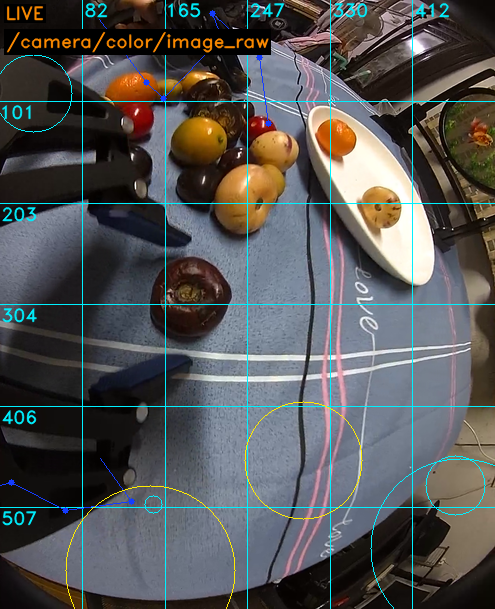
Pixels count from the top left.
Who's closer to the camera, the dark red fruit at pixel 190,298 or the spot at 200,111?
The dark red fruit at pixel 190,298.
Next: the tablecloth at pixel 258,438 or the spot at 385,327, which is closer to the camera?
The tablecloth at pixel 258,438.
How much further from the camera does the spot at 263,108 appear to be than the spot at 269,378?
7 cm.
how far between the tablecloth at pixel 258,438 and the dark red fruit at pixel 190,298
9 cm.
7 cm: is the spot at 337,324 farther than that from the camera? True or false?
True.
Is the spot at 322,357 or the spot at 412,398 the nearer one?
The spot at 322,357.
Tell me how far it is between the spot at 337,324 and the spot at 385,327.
7 cm.
